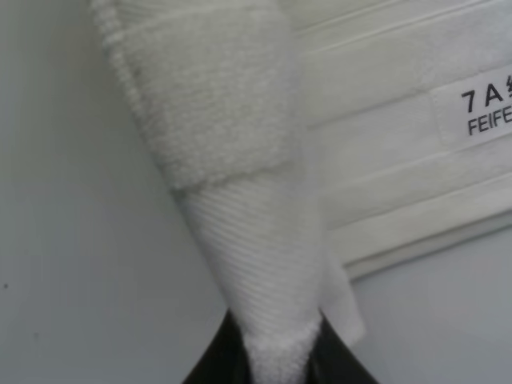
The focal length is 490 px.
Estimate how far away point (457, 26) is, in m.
0.206
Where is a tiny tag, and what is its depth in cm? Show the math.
Pixel: (474, 107)
Opposite edges: (470, 78), (487, 141)
Apparent size = sqrt((487 - 470)**2 + (141 - 78)**2) = 65 px
Physical size ~ 2.9 cm
Distance = focal length * physical size / apparent size = 490 * 2.9 / 65 = 21.9 cm
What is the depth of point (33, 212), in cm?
21.4
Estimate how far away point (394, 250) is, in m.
0.229
